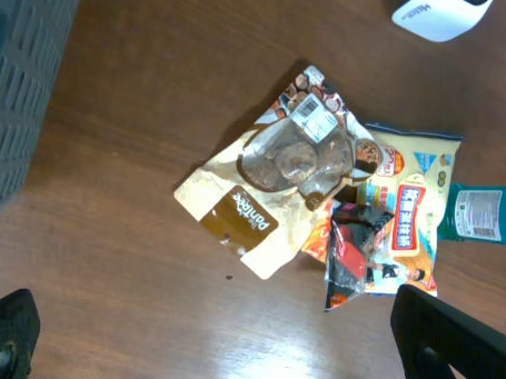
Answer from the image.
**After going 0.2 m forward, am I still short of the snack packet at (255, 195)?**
Yes.

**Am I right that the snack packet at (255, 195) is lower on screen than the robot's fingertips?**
No.

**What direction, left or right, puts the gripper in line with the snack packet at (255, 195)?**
Looks like right.

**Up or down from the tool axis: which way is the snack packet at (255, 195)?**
It's down in the gripper's frame.

